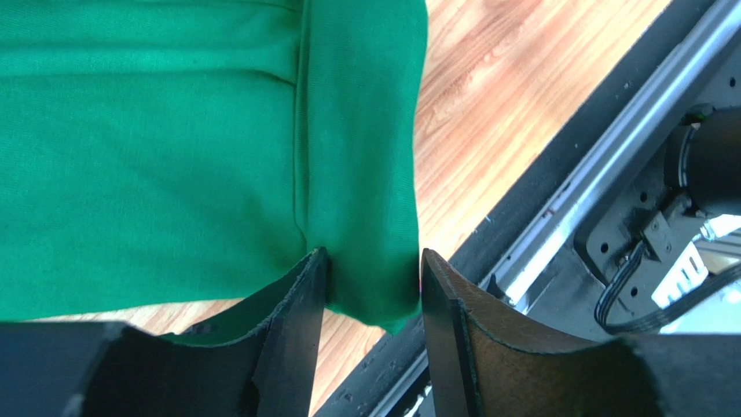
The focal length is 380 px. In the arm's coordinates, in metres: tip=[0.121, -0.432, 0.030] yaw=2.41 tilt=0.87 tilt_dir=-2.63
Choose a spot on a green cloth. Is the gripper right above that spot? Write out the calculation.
Green cloth: pixel (206, 116)
Spot straight below the gripper: (373, 260)
Gap right in the picture ≈ -0.060 m
Gap up in the picture ≈ 0.055 m
Picture right, in the arm's axes = (cos(yaw), sin(yaw)) = (cos(2.41), sin(2.41)) = (-0.744, 0.668)
Picture up, in the arm's axes = (-sin(yaw), cos(yaw)) = (-0.668, -0.744)
Move = gap right × picture right + gap up × picture up = -0.060 × (-0.744, 0.668) + 0.055 × (-0.668, -0.744) = (0.008, -0.081) m
Goal = tip + move = (0.121, -0.432) + (0.008, -0.081) = (0.129, -0.513) m
Length of the move = √(0.008² + (-0.081)²) = 0.081 m
Lined up (within 0.02 m)? 0.081 ≥ 0.02, so no
